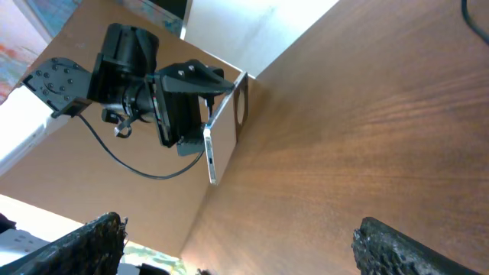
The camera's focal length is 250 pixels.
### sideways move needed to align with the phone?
Maybe 2.0cm left.

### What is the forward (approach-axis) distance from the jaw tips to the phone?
That'd be 18.5cm.

